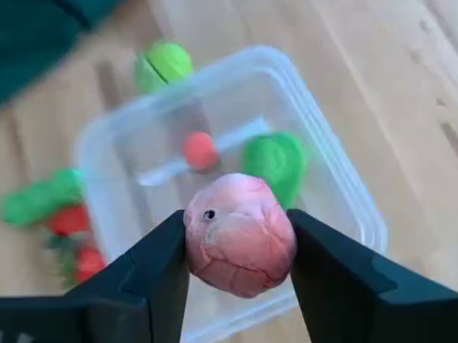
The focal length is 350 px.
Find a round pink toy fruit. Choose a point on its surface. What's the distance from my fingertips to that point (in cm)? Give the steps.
Where the fingertips would meet: pixel (242, 223), depth ≈ 10.9 cm
Round pink toy fruit: pixel (239, 247), depth ≈ 8.8 cm
Forward = object depth − fingertip depth = 8.8 − 10.9 = -2.1 cm
Right of the fingertips ≈ -0.3 cm
Down from the fingertips ≈ 0.2 cm
Distance = √(forward² + right² + down²) = √((-2.1)² + (-0.3)² + 0.2²) = 2.1 cm
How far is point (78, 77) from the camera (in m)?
0.34
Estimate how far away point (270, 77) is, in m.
0.27
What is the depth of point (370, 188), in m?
0.28
